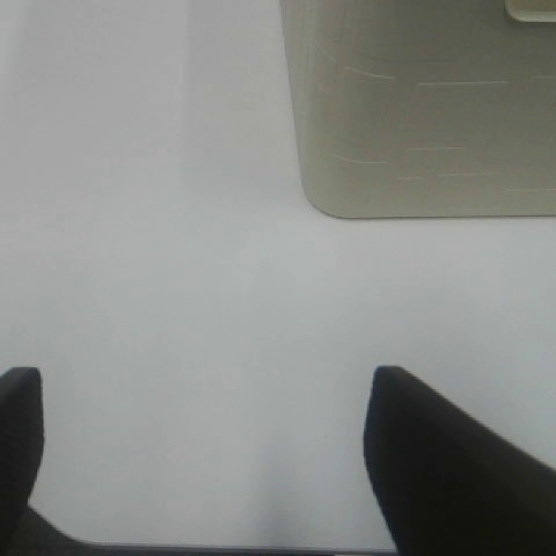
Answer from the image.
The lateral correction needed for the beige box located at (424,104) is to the right.
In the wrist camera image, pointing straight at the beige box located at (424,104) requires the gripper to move up.
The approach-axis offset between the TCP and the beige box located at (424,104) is 21.7 cm.
